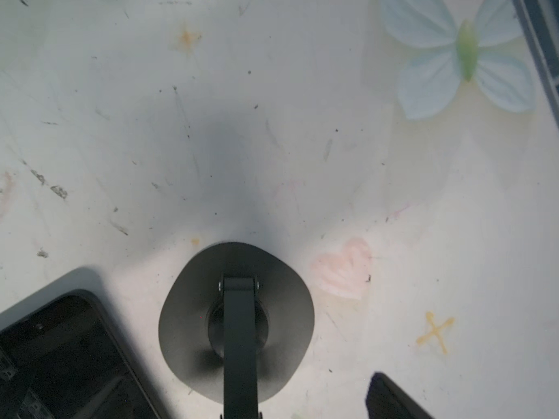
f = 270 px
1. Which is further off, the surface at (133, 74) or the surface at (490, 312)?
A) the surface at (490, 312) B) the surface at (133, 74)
A
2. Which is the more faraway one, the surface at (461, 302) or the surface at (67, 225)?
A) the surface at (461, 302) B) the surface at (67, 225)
A
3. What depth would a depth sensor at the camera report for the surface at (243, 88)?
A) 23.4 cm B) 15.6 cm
B
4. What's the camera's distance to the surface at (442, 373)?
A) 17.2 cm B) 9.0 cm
A
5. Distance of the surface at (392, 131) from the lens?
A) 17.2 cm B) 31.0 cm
A
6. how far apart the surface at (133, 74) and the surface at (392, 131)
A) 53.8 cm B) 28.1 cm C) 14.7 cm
C
